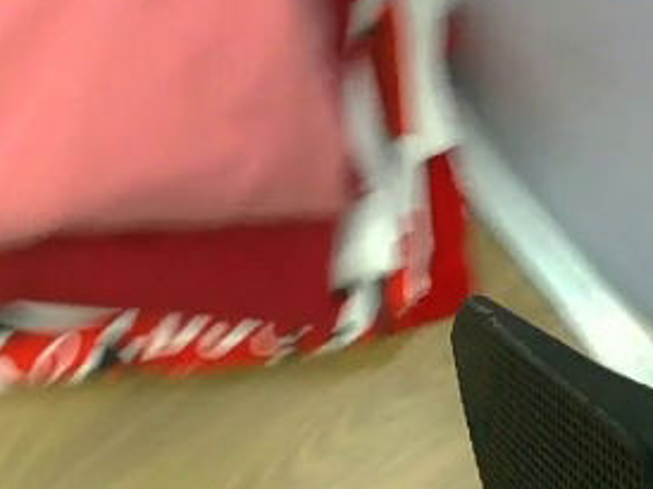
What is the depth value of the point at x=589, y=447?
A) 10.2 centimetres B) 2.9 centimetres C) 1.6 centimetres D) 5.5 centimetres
A
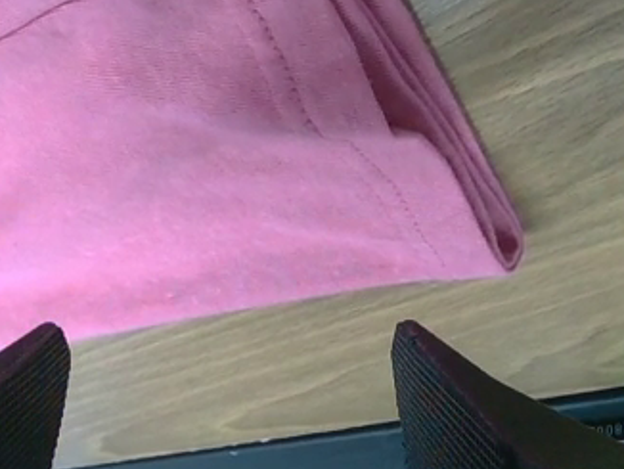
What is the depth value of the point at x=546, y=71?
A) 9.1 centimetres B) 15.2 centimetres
B
